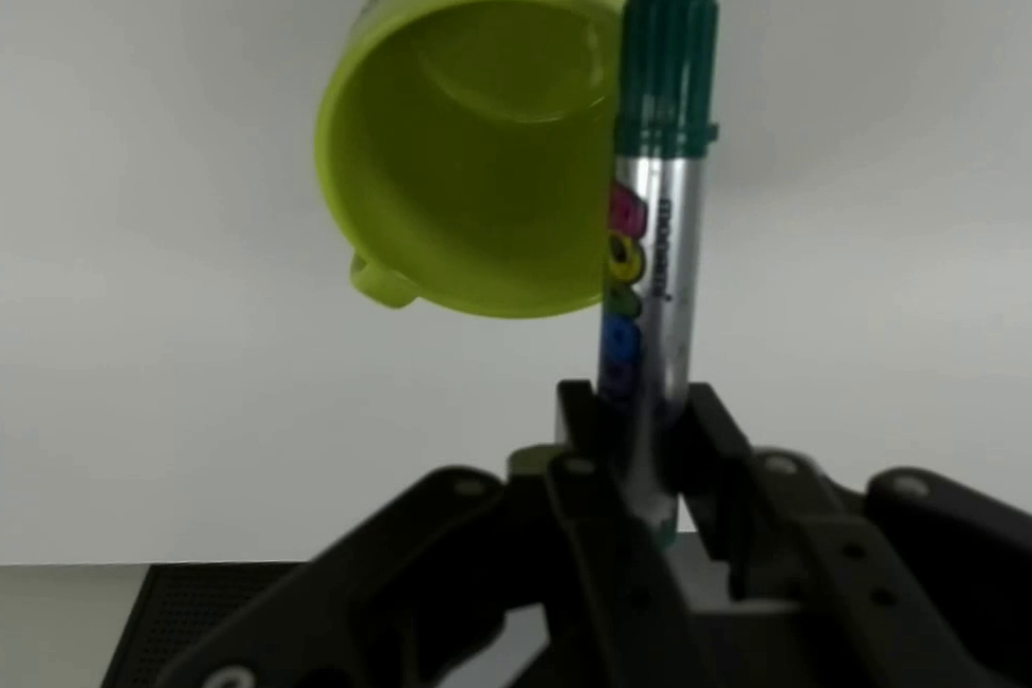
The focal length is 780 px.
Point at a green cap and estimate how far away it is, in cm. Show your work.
Position in the image: (667, 129)
Endpoints: (621, 57), (714, 58)
Size in pixels = sqrt((714 - 621)^2 + (58 - 57)^2) = 93 px
Real size ≈ 1.6 cm
Distance = focal length * real size / size in pixels = 780 * 1.6 / 93 = 13.4 cm
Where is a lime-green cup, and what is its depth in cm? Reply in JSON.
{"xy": [465, 118], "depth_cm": 25.5}
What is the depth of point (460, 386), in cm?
38.3
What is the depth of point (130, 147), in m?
0.29
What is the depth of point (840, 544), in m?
0.10
